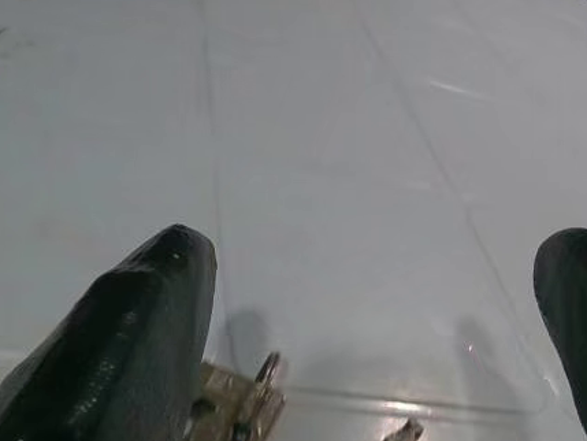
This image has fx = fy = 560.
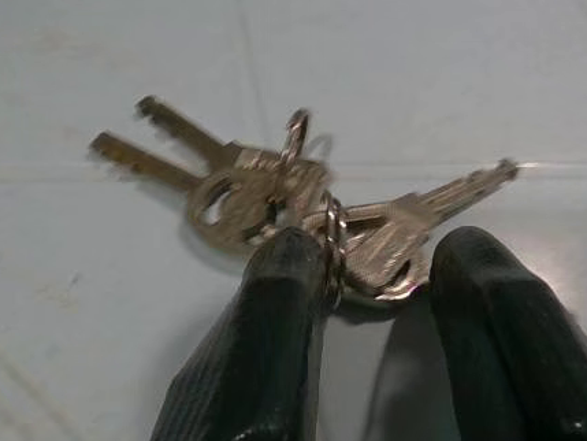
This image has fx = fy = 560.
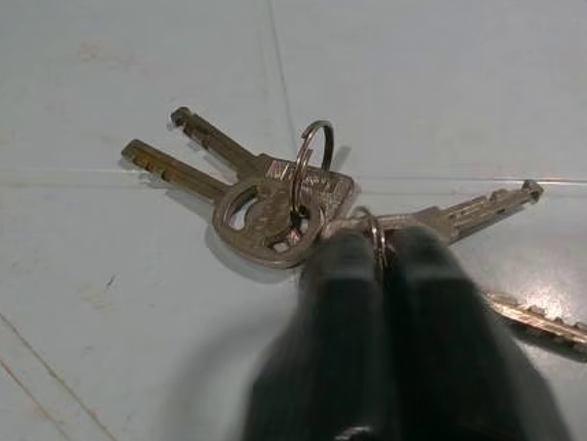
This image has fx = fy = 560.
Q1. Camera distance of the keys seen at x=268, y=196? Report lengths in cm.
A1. 12.1

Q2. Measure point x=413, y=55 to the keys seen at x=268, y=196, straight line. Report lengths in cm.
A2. 6.7

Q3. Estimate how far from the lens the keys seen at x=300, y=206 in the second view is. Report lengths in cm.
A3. 11.8

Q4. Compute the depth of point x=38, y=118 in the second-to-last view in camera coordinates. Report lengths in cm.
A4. 13.9

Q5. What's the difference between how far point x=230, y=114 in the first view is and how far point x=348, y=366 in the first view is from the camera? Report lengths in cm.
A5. 8.1

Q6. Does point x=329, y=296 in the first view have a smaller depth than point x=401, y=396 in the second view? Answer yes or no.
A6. No.

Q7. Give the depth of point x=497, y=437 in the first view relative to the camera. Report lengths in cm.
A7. 16.0

